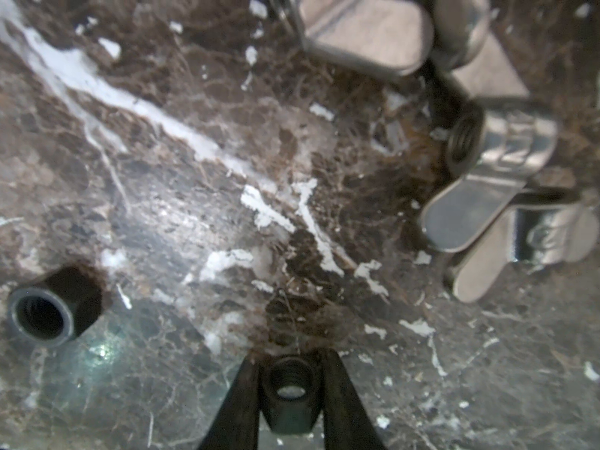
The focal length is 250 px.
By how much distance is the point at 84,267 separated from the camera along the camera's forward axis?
8.4 centimetres

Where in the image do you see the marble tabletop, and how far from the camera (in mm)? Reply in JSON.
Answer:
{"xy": [165, 195], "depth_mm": 79}

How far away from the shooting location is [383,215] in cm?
8.3

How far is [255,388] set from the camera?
0.250 feet

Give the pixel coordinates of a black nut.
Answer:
(290,393)

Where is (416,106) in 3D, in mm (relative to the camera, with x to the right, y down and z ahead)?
(34, -32, 74)

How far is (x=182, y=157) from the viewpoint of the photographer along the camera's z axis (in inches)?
2.98

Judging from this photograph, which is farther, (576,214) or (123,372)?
(123,372)

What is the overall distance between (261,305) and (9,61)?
0.10 m

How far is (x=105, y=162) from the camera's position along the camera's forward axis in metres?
0.07

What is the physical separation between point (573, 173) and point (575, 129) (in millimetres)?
13

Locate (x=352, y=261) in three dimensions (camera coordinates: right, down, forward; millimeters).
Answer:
(18, 12, 87)

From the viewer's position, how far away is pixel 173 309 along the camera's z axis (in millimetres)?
90

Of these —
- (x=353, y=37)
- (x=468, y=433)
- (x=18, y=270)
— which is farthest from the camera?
(x=468, y=433)

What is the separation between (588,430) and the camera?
0.365 feet

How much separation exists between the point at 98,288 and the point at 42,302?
1.5cm

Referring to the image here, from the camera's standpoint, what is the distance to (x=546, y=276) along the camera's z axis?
0.09m

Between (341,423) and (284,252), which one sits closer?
(341,423)

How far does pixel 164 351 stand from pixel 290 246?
0.06m
